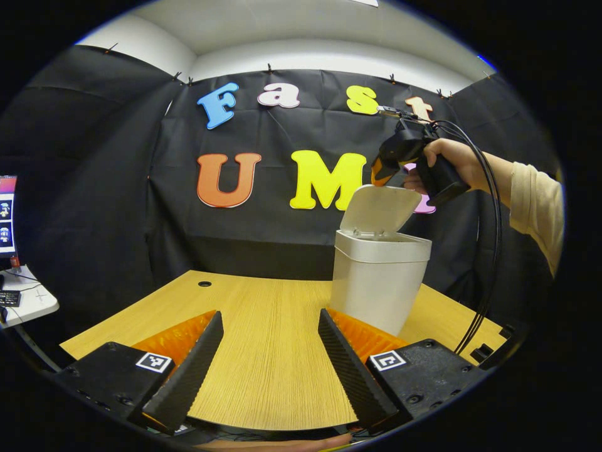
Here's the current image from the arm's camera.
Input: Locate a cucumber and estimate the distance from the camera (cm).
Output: not in frame
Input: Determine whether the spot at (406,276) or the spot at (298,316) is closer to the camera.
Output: the spot at (406,276)
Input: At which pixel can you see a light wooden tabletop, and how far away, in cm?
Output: (263,351), 32.7 centimetres
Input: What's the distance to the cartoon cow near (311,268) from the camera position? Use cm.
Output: not in the image
